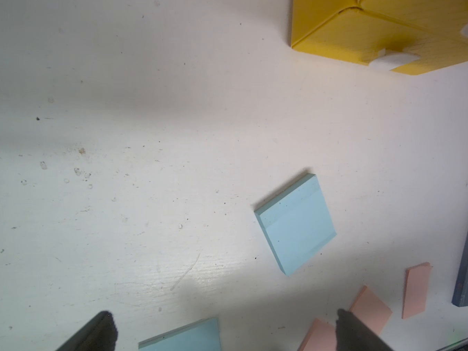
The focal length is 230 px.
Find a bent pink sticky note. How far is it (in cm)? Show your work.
Position in the image: (417, 274)
Endpoints: (411, 316), (420, 264)
Size in pixels = √((420 - 411)² + (316 - 264)²) = 53 px
True size ≈ 8.0 cm
Distance from the camera = focal length · true size / size in pixels = 230 · 8.0 / 53 = 34.7 cm
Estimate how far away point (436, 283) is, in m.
0.38
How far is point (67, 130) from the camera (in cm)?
17.6
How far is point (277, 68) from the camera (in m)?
0.23
